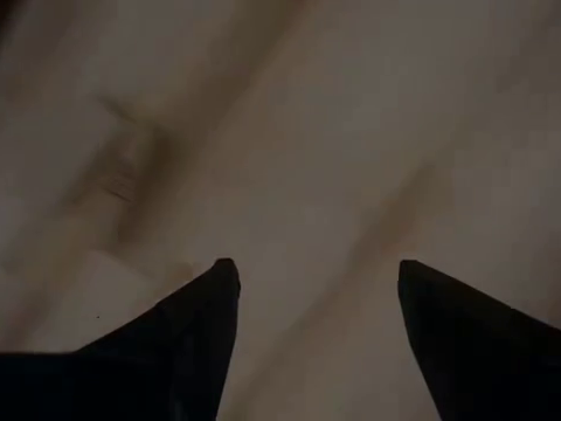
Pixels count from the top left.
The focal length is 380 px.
shallower of pixel (x=448, y=296) and pixel (x=418, y=167): pixel (x=448, y=296)
spatial distance pixel (x=512, y=104) to pixel (x=418, y=167): 2.6 in
pixel (x=410, y=92) distance to camera: 8.6 in
camera-to-pixel (x=373, y=240) distance: 9.3 in
pixel (x=512, y=104) observed depth: 8.6 in
